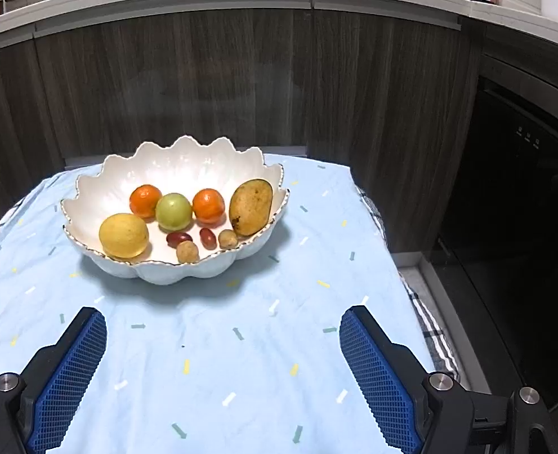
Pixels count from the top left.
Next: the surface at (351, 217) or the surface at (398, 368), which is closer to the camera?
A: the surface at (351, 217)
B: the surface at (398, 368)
B
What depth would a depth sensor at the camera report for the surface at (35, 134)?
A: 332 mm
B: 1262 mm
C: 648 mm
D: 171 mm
C
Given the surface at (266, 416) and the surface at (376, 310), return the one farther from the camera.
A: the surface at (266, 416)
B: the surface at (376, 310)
B
